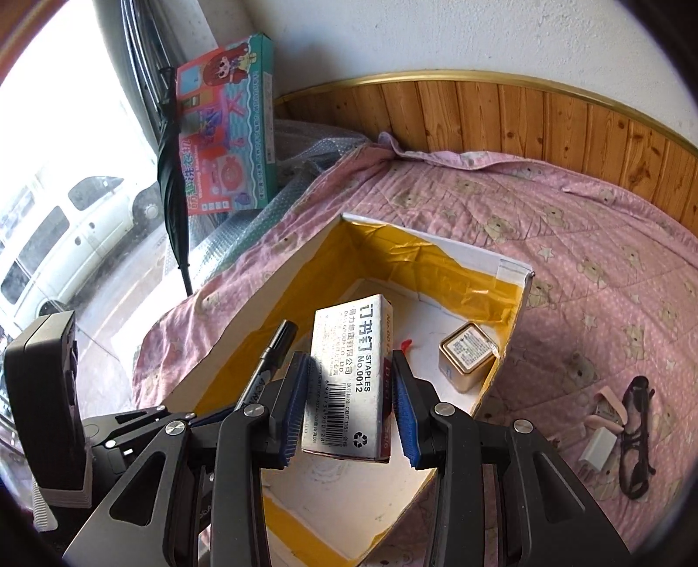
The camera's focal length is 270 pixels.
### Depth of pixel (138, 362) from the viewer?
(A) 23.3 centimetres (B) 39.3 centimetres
B

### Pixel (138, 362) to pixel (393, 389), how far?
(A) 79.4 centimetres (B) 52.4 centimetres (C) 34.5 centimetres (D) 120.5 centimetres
B

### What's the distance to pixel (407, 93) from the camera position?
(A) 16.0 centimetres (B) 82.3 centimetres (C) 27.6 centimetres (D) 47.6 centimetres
D

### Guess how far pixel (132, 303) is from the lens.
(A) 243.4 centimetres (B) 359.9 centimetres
A

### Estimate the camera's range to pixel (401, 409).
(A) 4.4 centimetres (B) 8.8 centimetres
B

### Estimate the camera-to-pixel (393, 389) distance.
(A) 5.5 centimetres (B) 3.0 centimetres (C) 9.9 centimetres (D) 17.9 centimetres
C

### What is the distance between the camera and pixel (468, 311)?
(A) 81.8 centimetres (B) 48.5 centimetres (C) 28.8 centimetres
C

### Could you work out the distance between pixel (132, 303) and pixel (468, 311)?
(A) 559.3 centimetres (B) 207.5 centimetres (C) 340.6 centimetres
C

